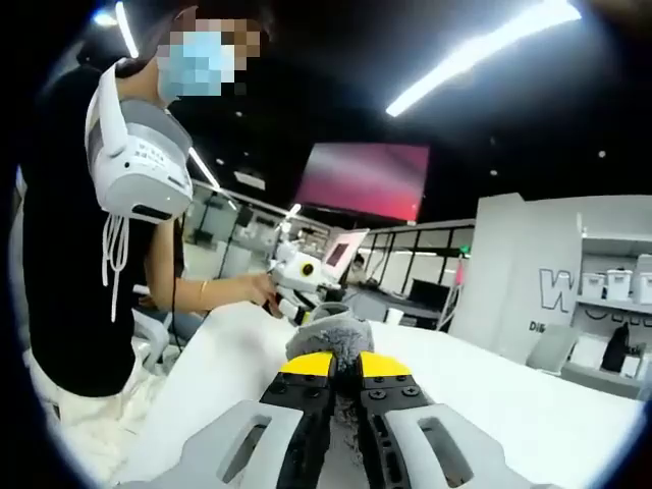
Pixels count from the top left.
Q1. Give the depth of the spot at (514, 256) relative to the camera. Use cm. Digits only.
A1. 200.2

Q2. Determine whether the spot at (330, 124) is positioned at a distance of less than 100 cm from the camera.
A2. No

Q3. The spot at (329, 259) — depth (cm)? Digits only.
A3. 103.1

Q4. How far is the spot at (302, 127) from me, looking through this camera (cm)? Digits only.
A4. 260.5

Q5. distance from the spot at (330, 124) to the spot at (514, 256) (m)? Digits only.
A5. 2.870

